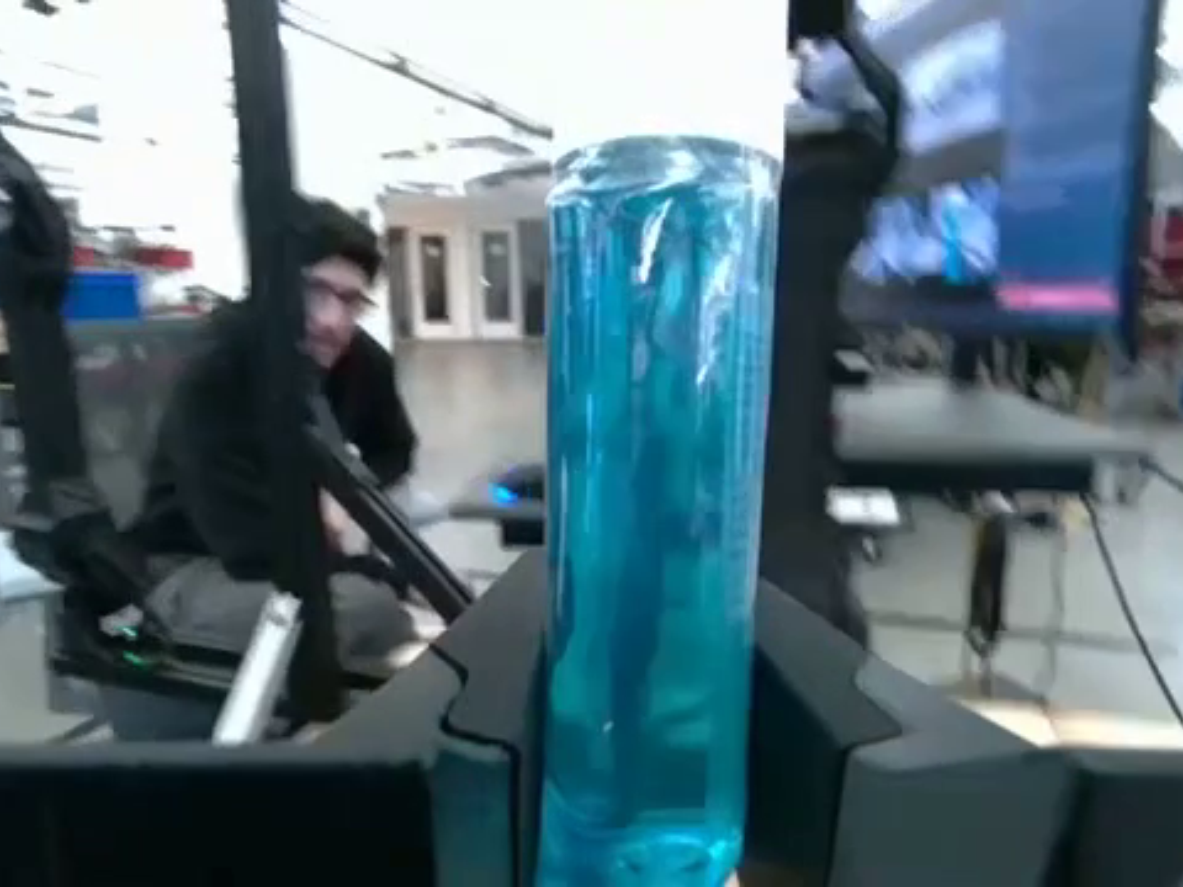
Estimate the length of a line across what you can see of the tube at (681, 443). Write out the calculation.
Real size ≈ 1.9 cm
Edge pixels: (550, 438), (762, 447)
Size in pixels = √((762 - 550)² + (447 - 438)²) = 212 px
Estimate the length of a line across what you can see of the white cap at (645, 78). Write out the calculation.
Real size ≈ 2.2 cm
Edge pixels: (558, 78), (787, 78)
Size in pixels = 787 - 558 = 229 px
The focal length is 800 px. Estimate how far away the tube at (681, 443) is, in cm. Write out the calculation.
Depth = focal length · real size / size in pixels = 800 · 1.9 / 212 = 7.2 cm
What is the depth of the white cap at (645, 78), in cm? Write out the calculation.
Depth = focal length · real size / size in pixels = 800 · 2.2 / 229 = 7.7 cm
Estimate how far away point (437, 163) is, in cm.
435.1
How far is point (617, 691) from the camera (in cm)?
6.9
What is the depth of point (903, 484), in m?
0.892
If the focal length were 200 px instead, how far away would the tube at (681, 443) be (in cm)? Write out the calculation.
Depth = focal length · real size / size in pixels = 200 · 1.9 / 212 = 1.8 cm
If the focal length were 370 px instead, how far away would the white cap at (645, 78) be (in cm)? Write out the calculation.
Depth = focal length · real size / size in pixels = 370 · 2.2 / 229 = 3.6 cm
